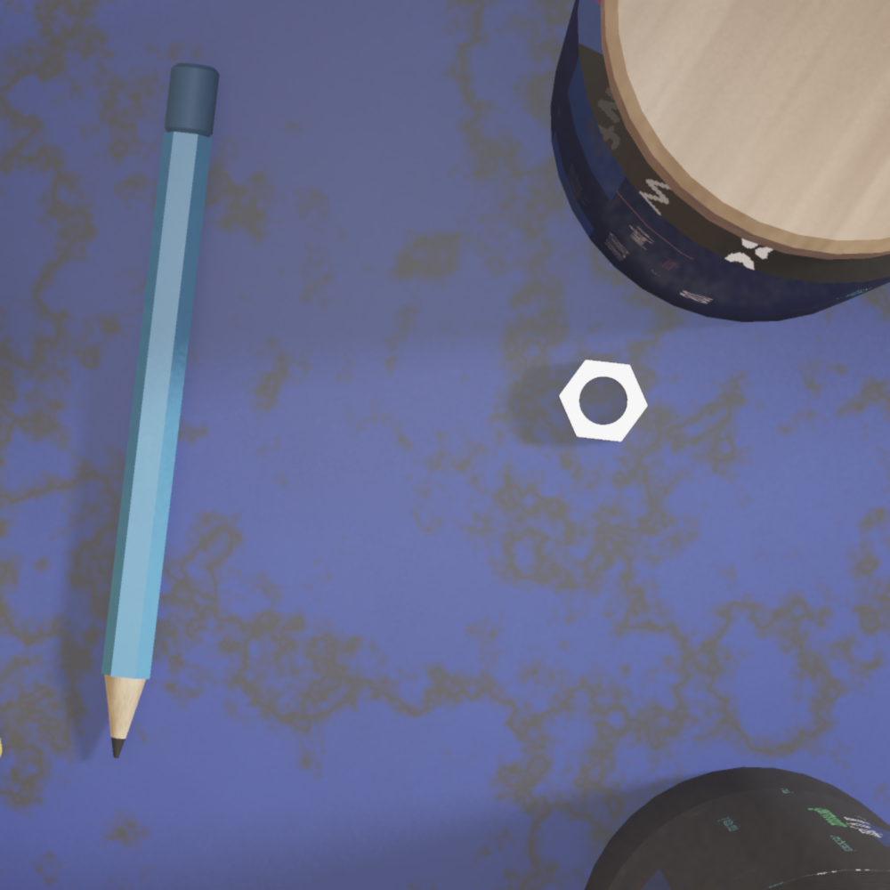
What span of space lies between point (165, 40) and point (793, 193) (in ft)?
0.625

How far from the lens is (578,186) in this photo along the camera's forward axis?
537 millimetres

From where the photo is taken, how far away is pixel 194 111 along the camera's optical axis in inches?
22.40

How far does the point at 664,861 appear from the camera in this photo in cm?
50.2

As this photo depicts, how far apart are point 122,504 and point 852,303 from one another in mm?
161

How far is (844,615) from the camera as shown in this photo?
57.8 cm

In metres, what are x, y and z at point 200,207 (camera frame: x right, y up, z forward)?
(-0.052, 0.050, 0.573)

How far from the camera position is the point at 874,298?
57.9cm

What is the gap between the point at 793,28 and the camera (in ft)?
1.428

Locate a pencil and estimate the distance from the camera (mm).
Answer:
[157, 391], 569 mm

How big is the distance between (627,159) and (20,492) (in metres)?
0.183

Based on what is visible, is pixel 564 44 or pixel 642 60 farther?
pixel 564 44

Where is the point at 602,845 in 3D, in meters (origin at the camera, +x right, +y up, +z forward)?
(0.034, -0.085, 0.578)

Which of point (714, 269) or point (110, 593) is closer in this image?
point (714, 269)

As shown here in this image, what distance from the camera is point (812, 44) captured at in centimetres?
43.5

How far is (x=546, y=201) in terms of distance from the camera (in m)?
0.579

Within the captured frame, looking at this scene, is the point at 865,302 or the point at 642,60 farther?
the point at 865,302

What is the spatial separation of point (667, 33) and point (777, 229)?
0.036m
